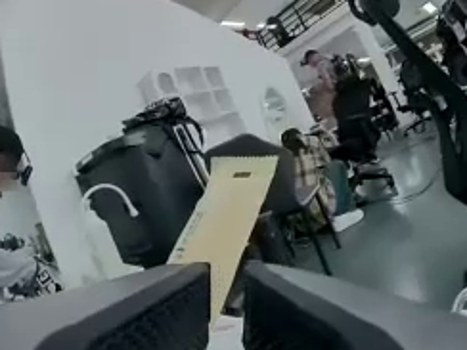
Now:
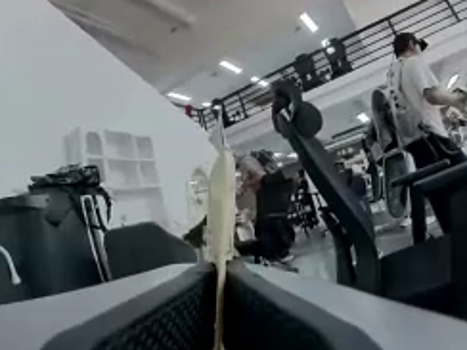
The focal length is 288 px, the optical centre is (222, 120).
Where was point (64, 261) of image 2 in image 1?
[171, 188]
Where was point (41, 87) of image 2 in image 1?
[103, 43]
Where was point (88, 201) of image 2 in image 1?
[181, 130]
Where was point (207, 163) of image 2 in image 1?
[277, 81]
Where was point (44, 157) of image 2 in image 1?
[125, 106]
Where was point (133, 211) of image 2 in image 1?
[216, 139]
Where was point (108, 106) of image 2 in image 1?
[170, 45]
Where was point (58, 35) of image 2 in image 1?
out of view
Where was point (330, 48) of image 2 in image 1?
out of view
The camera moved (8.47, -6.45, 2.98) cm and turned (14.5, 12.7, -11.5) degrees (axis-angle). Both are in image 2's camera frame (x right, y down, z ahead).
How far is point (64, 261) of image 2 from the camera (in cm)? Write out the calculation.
In image 1: (171, 188)
Lens distortion: too large to triangulate
Estimated depth ≈ 111.3 cm
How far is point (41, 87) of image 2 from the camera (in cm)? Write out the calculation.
In image 1: (103, 43)
Lens distortion: too large to triangulate
Estimated depth ≈ 251.0 cm
